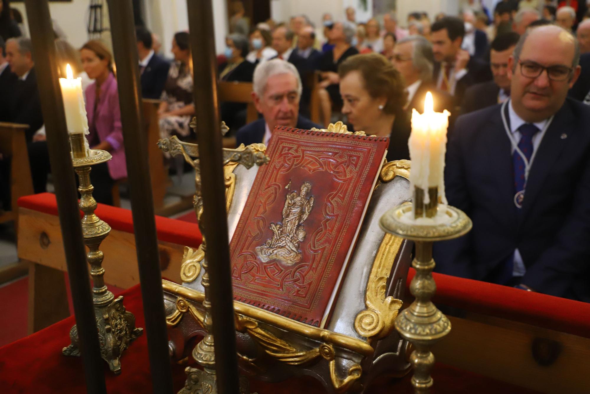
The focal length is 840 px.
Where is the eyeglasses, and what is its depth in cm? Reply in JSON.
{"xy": [539, 69], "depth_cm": 201.2}
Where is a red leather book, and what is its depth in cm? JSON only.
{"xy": [303, 221], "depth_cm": 128.2}
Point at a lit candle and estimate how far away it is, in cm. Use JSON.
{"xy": [427, 148], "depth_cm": 99.7}
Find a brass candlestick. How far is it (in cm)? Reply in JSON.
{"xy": [93, 235], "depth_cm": 134.2}
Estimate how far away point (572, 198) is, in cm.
198.1
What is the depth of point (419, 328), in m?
1.054
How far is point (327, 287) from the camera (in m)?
1.225
